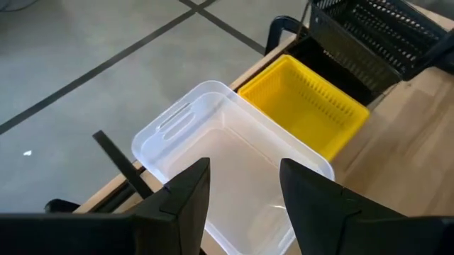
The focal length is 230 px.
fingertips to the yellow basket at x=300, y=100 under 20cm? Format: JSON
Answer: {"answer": false}
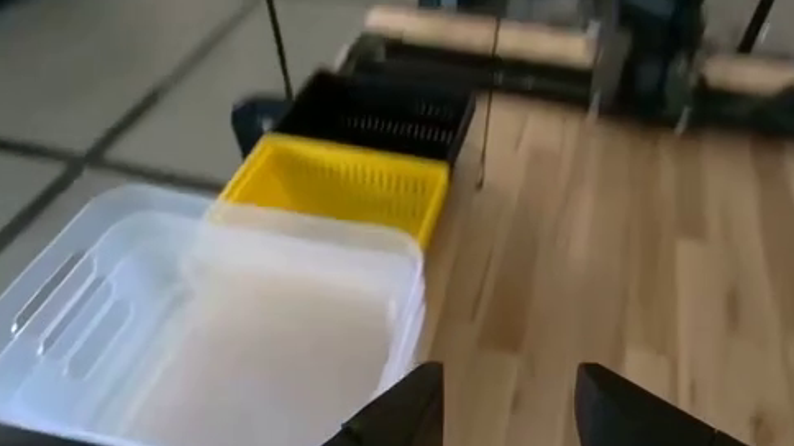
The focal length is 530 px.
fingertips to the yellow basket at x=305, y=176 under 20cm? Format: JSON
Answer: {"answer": false}
